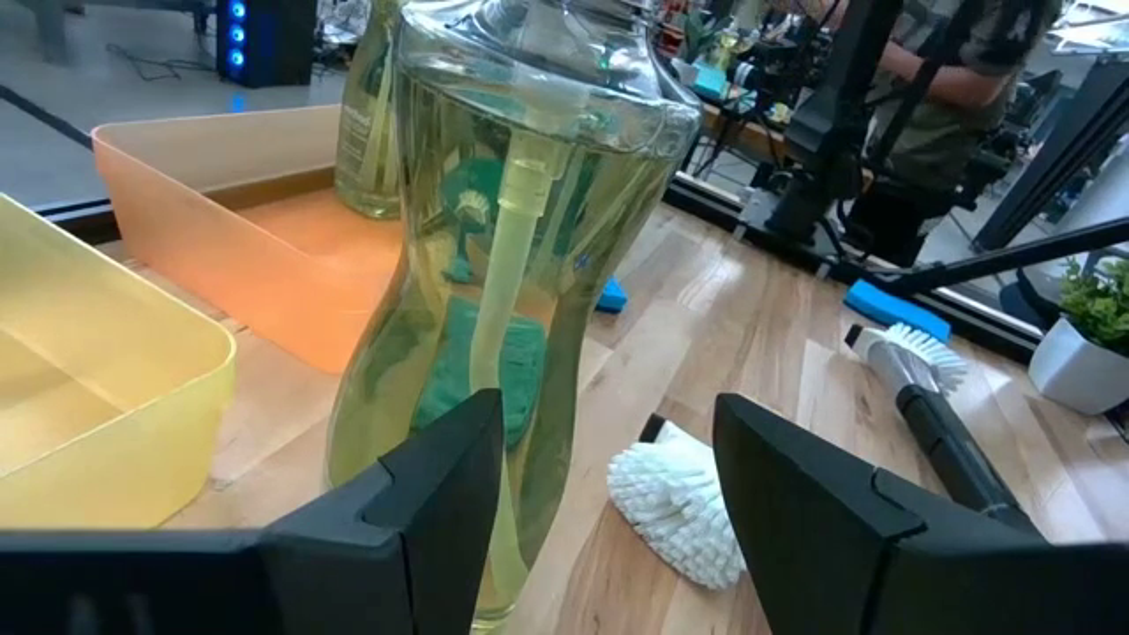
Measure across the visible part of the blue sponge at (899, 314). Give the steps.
Actual span ~ 11.8 cm
Opposite edges: (849, 291), (948, 337)
Apparent span = sqrt((948 - 849)**2 + (337 - 291)**2) = 109 px
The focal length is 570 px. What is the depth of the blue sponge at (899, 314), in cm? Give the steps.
Distance = focal length * actual span / apparent span = 570 * 11.8 / 109 = 61.7 cm
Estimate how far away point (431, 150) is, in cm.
10.6
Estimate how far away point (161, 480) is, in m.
0.199
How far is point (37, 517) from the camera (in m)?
0.158
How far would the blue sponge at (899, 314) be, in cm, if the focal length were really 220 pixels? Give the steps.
Distance = focal length * actual span / apparent span = 220 * 11.8 / 109 = 23.8 cm
